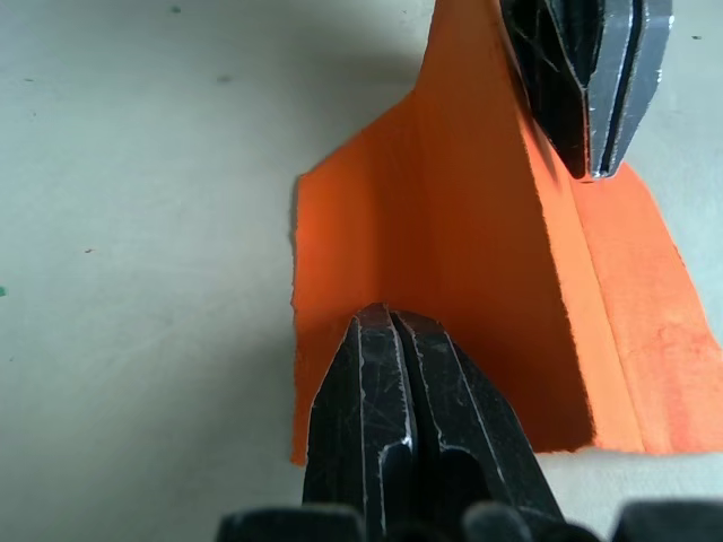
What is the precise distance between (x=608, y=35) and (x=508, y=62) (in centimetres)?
2.0

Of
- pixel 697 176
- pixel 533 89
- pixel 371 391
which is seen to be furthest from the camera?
pixel 697 176

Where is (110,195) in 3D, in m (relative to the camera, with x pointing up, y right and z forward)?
(0.019, -0.066, 0.114)

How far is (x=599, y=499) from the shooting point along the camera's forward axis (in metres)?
0.093

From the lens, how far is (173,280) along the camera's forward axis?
0.106 metres

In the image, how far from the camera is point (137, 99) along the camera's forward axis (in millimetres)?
128

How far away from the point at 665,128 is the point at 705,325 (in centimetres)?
7.5

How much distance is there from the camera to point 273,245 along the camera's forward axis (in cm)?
11.3

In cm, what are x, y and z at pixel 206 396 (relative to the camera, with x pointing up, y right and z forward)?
(-2.7, -3.4, 9.5)

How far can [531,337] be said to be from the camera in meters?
0.079

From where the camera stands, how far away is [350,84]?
0.141 meters

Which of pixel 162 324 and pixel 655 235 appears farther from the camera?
pixel 655 235

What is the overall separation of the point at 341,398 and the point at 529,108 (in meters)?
0.074

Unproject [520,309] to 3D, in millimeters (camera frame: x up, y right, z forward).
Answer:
(-8, 29, 82)

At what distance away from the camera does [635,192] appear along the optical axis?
13.3 centimetres

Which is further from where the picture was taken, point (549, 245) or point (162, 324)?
point (162, 324)

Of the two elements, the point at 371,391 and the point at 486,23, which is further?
the point at 486,23

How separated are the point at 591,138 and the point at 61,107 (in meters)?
0.138

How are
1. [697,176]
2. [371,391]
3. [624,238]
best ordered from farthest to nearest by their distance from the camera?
[697,176]
[624,238]
[371,391]

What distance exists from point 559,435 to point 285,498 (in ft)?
0.177

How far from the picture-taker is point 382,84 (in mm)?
143

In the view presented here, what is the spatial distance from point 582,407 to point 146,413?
0.273 feet

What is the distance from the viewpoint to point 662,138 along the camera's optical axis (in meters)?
0.147
